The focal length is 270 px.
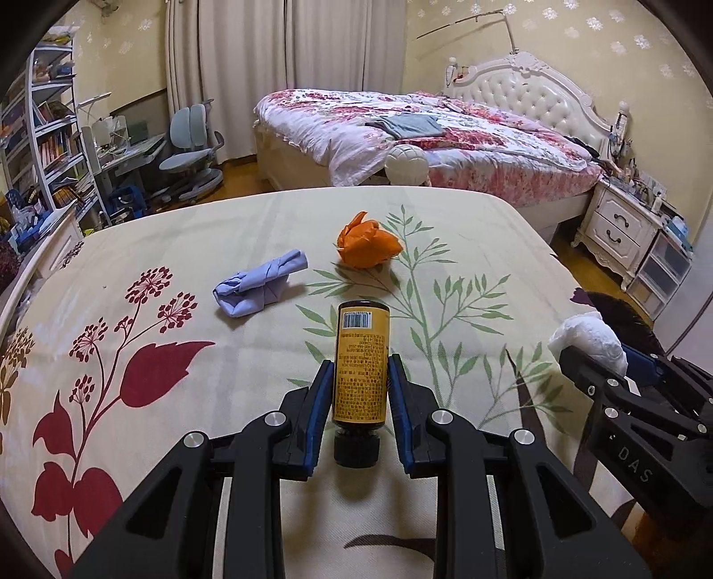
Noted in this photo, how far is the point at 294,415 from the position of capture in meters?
0.083

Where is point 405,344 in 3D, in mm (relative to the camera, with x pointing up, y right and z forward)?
(-29, 30, 170)

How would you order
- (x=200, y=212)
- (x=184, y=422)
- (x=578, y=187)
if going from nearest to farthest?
1. (x=184, y=422)
2. (x=200, y=212)
3. (x=578, y=187)

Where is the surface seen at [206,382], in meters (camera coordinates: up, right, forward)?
(-0.052, -0.094, 0.146)

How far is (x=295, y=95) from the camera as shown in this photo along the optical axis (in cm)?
139.7

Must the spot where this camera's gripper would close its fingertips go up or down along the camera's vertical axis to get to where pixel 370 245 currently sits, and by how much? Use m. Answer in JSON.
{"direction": "up", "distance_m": 0.072}

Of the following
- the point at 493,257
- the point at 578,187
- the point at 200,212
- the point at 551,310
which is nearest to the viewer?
the point at 551,310

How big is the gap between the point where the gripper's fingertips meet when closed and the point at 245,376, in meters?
0.072

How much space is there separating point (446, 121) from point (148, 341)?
3.523 ft

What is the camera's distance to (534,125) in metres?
1.219

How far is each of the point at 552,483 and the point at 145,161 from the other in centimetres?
217.5

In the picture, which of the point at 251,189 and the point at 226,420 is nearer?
the point at 226,420

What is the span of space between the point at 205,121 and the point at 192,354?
92.45 inches

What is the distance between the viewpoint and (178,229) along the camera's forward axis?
0.920 ft

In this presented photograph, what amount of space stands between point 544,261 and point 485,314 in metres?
0.135

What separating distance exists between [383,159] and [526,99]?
7.002 ft

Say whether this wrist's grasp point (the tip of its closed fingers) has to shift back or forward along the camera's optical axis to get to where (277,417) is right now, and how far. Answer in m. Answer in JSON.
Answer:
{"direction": "back", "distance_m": 0.053}

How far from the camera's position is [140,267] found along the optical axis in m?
0.229

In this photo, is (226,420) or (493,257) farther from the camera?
(493,257)

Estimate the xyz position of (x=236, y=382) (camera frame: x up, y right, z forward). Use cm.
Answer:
(-5.0, -7.3, 14.8)

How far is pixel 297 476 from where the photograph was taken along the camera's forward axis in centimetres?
6.4

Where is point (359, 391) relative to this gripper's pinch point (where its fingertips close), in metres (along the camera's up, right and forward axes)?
(-0.002, 0.001, -0.026)

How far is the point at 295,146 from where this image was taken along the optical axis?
0.849 m

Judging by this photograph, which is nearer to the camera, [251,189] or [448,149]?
[448,149]

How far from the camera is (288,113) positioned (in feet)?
3.276

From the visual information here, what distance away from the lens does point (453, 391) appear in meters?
0.147

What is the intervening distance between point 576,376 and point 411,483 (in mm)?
107
